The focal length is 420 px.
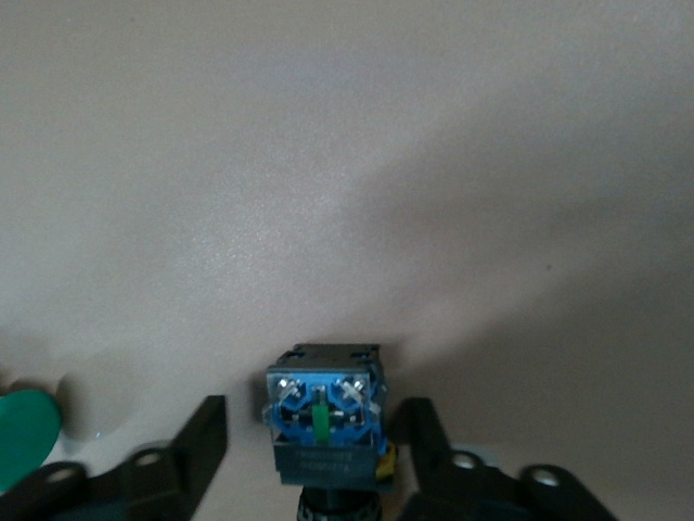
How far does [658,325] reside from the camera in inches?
5.23

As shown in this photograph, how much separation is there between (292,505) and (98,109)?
174mm

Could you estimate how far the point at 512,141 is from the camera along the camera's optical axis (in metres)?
0.134

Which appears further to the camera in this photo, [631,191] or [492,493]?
[631,191]

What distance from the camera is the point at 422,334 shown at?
149 millimetres

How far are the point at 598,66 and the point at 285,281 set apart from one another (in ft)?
0.405

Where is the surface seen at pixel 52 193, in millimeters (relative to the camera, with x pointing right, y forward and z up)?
(-122, 170, 28)

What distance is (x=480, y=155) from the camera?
137 mm

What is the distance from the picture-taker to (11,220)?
176 millimetres

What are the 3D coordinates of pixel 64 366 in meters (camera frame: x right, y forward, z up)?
(-0.124, 0.181, -0.045)

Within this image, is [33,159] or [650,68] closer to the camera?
[650,68]

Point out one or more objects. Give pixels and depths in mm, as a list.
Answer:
- green cap [22,435]: 162 mm

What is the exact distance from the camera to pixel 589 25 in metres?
0.126

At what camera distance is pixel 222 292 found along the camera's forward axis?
0.161 m

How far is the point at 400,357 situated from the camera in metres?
0.151

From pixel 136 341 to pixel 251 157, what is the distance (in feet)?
0.295

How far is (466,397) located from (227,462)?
101 millimetres

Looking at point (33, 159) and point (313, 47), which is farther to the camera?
point (33, 159)
